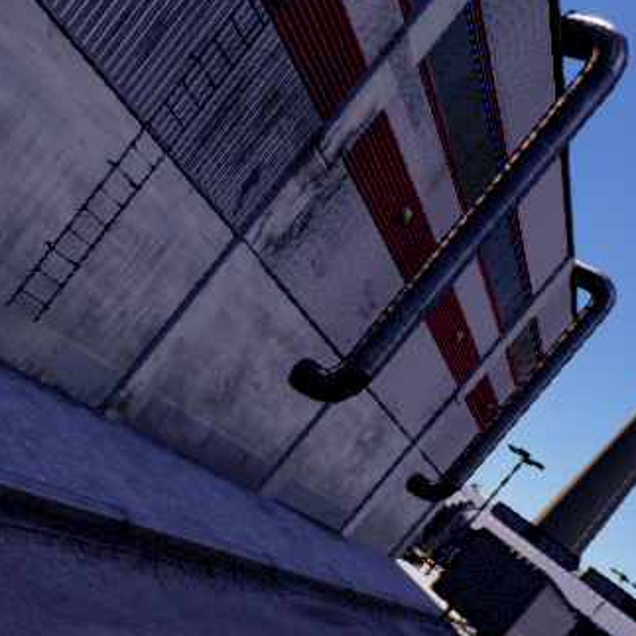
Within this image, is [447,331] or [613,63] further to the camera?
[447,331]

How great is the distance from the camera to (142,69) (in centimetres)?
1069

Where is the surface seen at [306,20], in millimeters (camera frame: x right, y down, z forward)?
(-358, -5465, 12817)

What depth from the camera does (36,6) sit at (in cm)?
904

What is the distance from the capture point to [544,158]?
1849cm

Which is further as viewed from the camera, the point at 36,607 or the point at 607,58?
the point at 607,58

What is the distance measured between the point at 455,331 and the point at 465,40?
35.1 feet

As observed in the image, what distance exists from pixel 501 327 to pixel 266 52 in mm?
18197

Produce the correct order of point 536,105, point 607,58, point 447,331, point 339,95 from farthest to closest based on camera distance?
point 447,331
point 536,105
point 607,58
point 339,95

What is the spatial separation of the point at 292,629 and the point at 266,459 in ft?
30.3

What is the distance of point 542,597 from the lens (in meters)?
21.5

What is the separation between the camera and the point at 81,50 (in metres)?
9.54

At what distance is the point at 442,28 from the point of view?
1552cm

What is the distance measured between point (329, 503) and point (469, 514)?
56.6m

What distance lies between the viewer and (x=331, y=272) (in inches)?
679

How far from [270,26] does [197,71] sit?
172cm

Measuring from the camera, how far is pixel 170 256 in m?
12.9

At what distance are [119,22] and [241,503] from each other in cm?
1103

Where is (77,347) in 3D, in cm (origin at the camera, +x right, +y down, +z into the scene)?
(-486, 61, 1212)

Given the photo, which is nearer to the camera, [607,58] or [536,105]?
[607,58]

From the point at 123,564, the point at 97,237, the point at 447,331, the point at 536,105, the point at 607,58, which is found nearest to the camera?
the point at 123,564

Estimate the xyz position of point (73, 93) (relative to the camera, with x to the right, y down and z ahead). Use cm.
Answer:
(-389, -348, 996)

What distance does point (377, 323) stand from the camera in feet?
58.3
